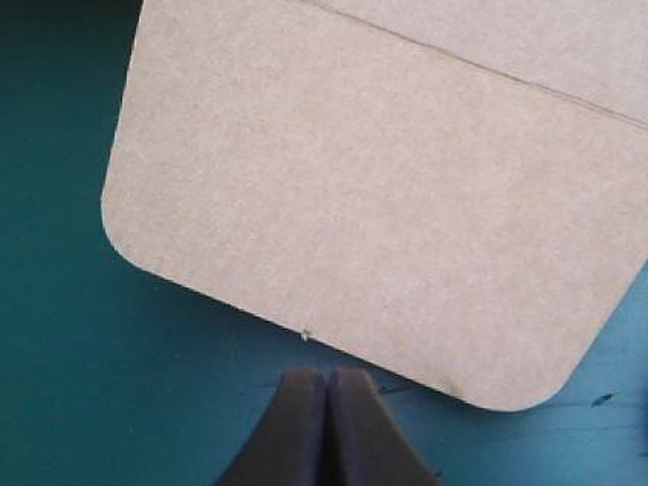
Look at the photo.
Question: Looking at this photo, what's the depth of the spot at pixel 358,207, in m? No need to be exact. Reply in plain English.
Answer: The spot at pixel 358,207 appears at a camera distance of 0.22 meters.

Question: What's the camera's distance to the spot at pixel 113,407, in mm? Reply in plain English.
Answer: Measured from the camera, the spot at pixel 113,407 is 235 millimeters away.

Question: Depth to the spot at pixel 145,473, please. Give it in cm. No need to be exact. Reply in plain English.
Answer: The z-distance from the camera to the spot at pixel 145,473 is 23 centimeters.

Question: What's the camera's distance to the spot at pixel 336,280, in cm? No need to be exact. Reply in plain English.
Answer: Looking through the camera, the spot at pixel 336,280 is about 21 centimeters away.

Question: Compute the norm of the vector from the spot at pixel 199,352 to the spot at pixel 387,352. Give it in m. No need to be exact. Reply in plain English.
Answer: The direct distance between the spot at pixel 199,352 and the spot at pixel 387,352 works out to 0.06 meters.

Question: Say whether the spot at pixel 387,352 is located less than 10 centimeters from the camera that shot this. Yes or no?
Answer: No.

